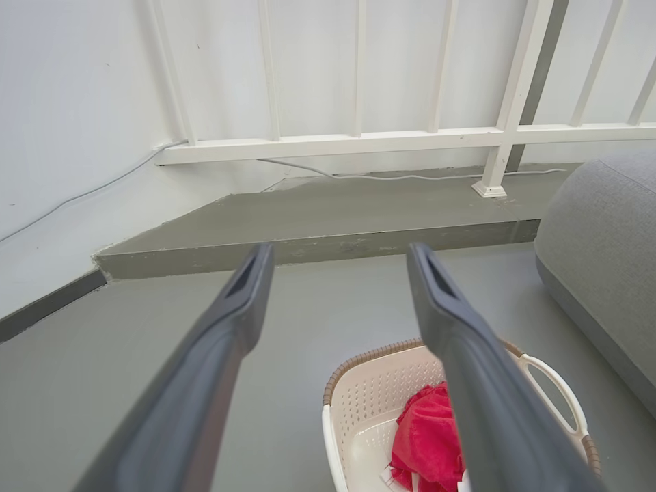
Operator: Give me the range from the camera to the spot at [132, 320]. Roughly is fine. Use a full sentence.
Robot: The spot at [132, 320] lies at roughly 0.69 m from the camera.
Operator: Estimate how far from the lens the spot at [477, 144] is. Roughly is fine. Use a full sentence.
Robot: The estimated depth of the spot at [477, 144] from the camera is 0.83 m.
Operator: I want to know how far the spot at [477, 144] is from the spot at [400, 74]. Roughly is fine. Use a full sentence.
Robot: From the spot at [477, 144] to the spot at [400, 74] it is 0.30 m.
Operator: Quick one: depth of the spot at [51, 197]? Roughly is fine. Use a full sentence.
Robot: The distance between the camera and the spot at [51, 197] comes out to 0.62 m.
